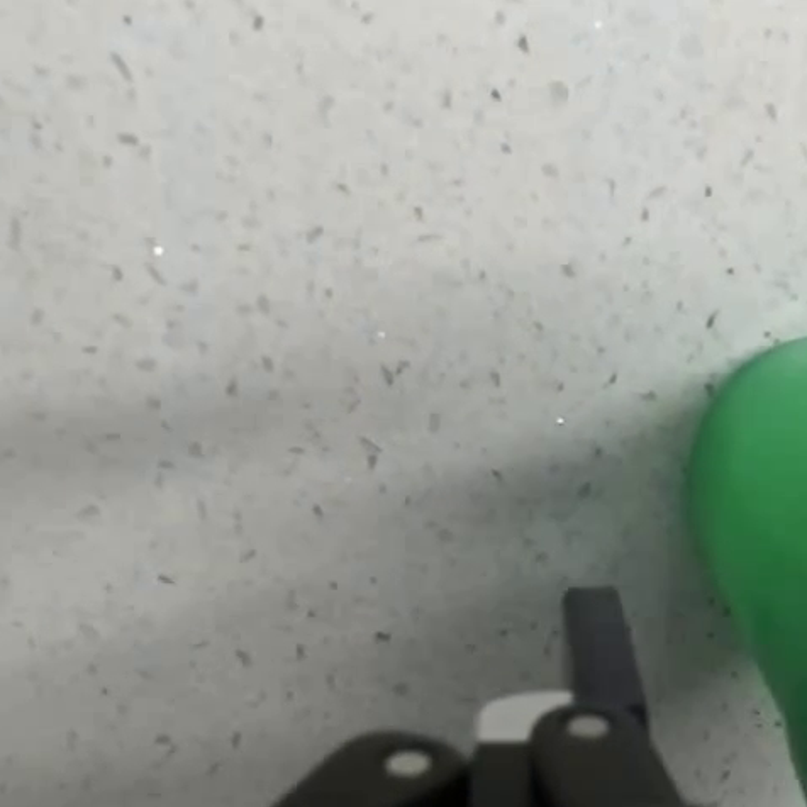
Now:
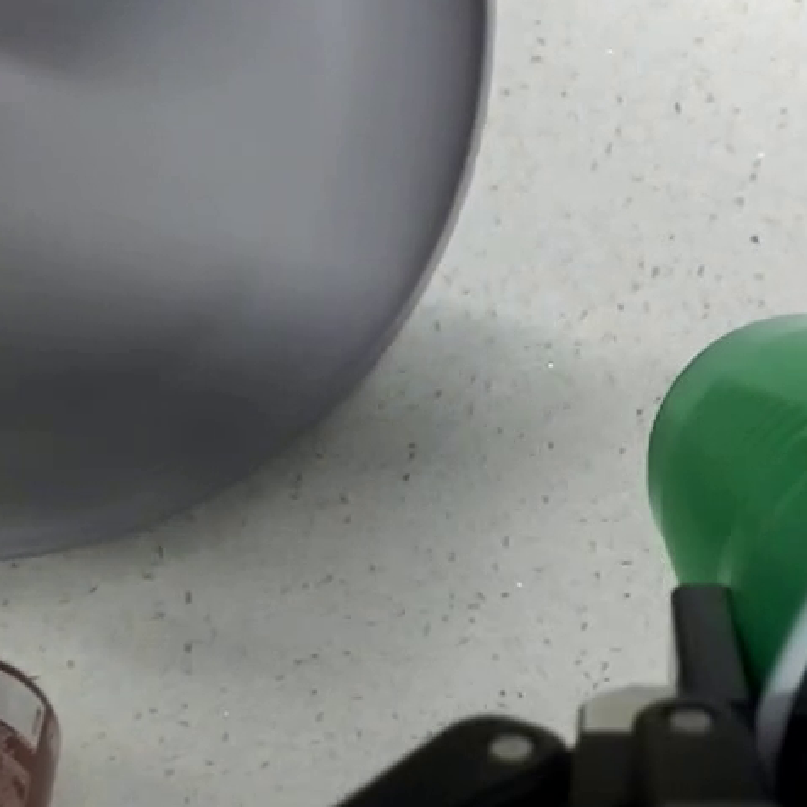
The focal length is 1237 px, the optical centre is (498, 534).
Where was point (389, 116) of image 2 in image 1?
out of view
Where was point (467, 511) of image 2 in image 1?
out of view
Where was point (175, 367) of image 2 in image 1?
out of view
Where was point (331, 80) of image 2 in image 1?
out of view
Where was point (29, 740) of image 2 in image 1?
out of view
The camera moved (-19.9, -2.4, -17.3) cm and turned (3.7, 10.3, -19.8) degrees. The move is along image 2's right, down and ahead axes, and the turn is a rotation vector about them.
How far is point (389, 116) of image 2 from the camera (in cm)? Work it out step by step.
Match in image 1: out of view, so can't triangulate
Depth by eye ~ 30.7 cm
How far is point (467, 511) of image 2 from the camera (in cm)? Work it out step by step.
Match in image 1: out of view, so can't triangulate
Depth by eye ~ 35.9 cm
